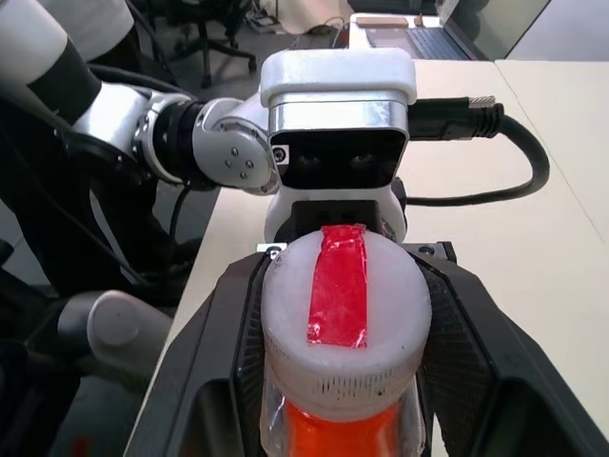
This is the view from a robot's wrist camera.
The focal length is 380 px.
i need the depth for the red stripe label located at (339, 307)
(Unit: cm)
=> That's 7.3 centimeters.
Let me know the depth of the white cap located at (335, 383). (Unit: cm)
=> It's roughly 6.9 centimeters from the lens.
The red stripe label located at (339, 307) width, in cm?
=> 1.1 centimeters
